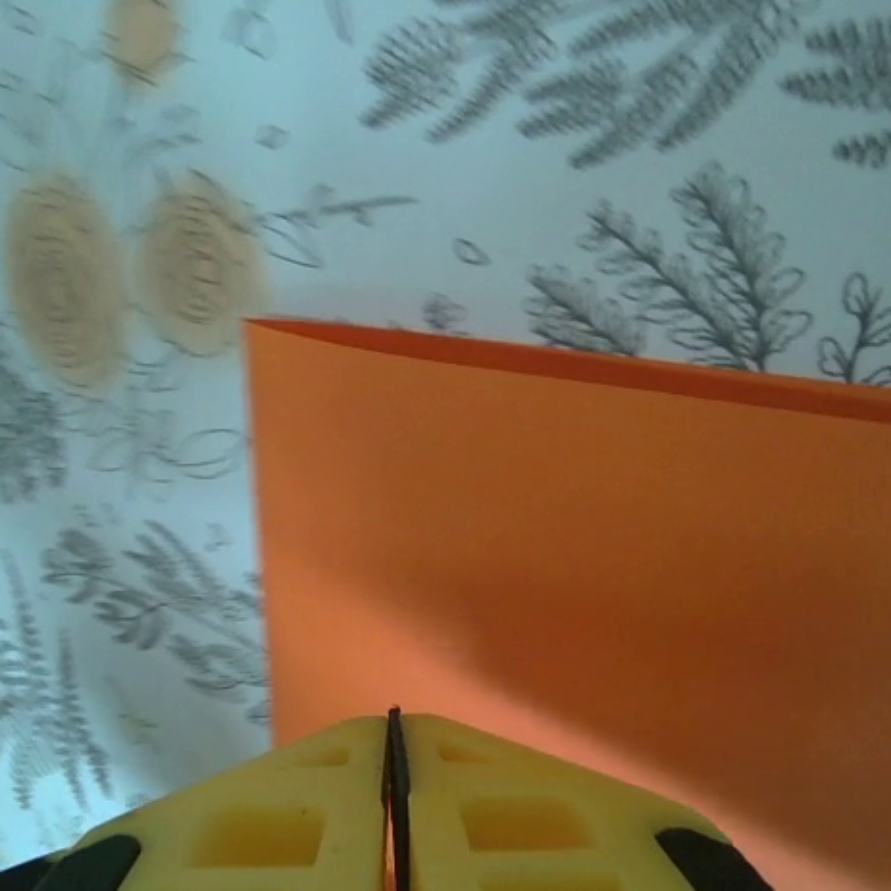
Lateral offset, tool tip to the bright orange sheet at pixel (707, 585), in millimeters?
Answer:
34 mm to the right, more or less.
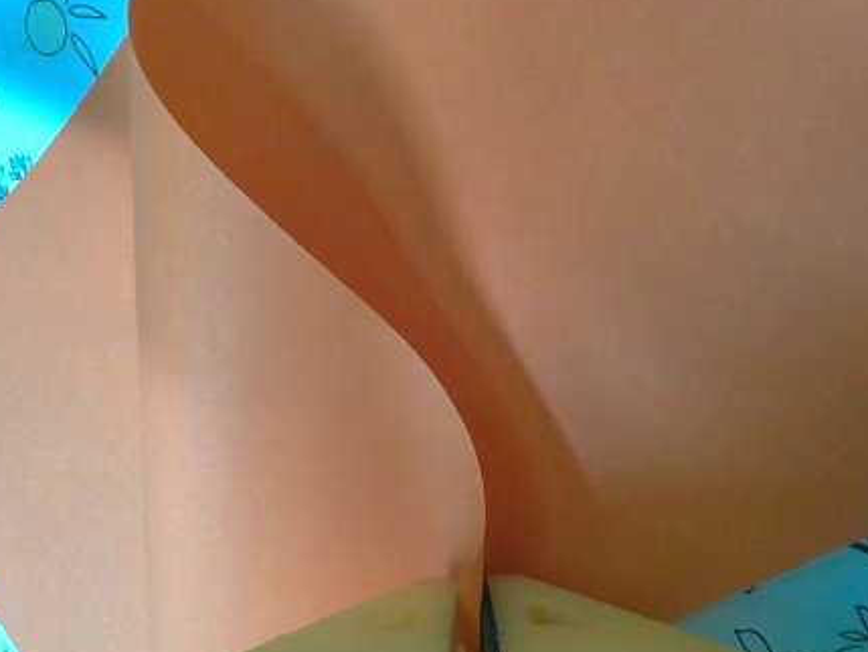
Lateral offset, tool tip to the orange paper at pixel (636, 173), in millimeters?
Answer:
15 mm to the right, more or less.
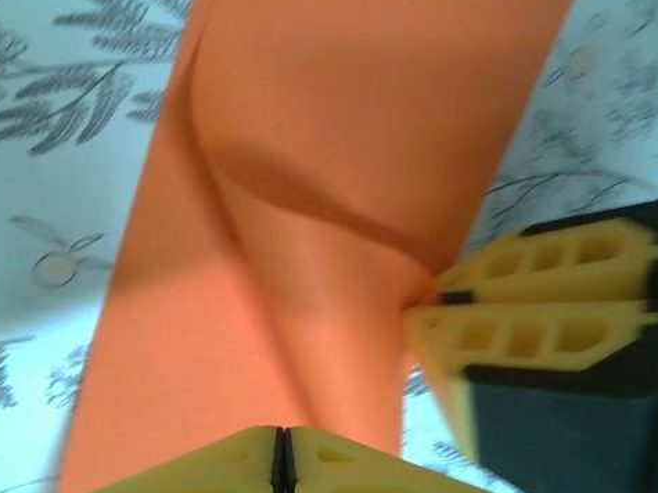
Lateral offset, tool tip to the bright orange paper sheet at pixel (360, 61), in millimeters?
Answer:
19 mm to the right, more or less.
